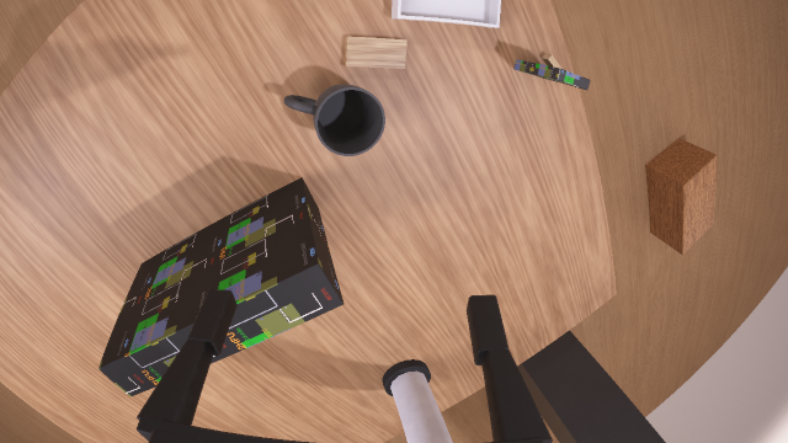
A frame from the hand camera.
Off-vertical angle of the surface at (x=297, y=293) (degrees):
90°
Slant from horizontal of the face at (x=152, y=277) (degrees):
90°
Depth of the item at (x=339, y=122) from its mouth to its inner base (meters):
0.068 m
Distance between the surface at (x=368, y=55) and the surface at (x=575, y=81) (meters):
0.243 m
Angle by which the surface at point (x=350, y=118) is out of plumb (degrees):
90°
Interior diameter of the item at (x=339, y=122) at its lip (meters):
0.066 m
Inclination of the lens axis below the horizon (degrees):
58°
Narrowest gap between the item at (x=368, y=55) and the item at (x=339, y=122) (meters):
0.020 m
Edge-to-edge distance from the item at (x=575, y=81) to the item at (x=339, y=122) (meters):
0.201 m
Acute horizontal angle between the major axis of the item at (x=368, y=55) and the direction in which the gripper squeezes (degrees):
4°
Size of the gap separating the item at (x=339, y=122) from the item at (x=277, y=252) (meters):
0.060 m
